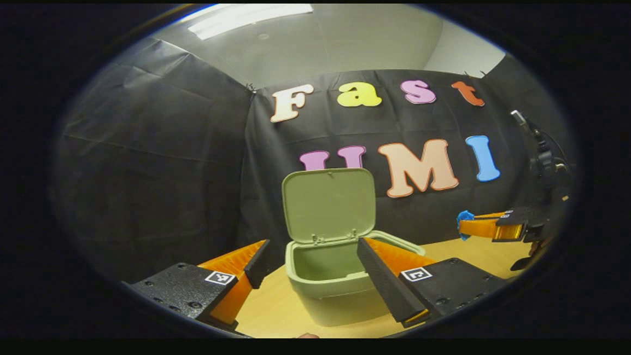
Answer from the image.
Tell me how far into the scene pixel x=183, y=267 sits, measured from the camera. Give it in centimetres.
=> 7
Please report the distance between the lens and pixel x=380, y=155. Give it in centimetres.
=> 75
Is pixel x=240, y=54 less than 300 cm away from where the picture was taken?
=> yep
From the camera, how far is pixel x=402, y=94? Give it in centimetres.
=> 78
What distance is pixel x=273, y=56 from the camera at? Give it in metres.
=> 1.64
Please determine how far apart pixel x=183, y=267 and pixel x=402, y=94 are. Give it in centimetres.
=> 109
